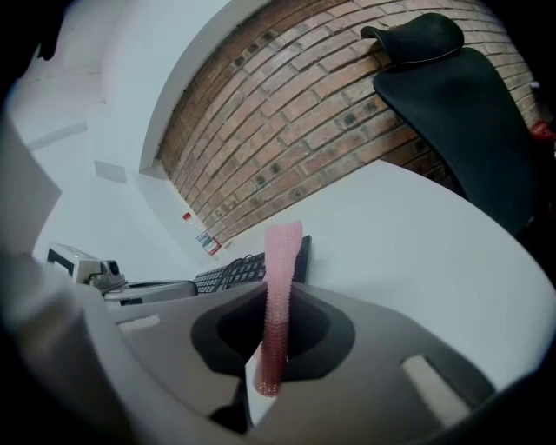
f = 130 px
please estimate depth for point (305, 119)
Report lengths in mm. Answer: 349 mm
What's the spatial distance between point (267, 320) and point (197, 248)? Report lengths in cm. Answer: 78.3 cm
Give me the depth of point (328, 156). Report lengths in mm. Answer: 385 mm
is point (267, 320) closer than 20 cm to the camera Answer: Yes
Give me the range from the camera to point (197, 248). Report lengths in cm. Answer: 69.8 cm
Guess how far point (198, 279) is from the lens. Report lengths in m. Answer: 0.360 m
